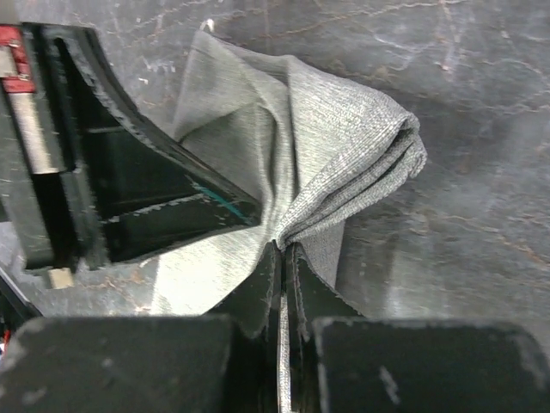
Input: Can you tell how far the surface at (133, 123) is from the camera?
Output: 15.5 cm.
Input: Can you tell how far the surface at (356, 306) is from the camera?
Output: 18.5 cm.
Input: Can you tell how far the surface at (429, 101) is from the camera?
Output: 15.4 cm.
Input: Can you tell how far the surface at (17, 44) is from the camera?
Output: 12.3 cm.
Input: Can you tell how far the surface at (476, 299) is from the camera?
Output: 15.0 cm.
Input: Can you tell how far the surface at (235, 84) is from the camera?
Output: 19.2 cm.
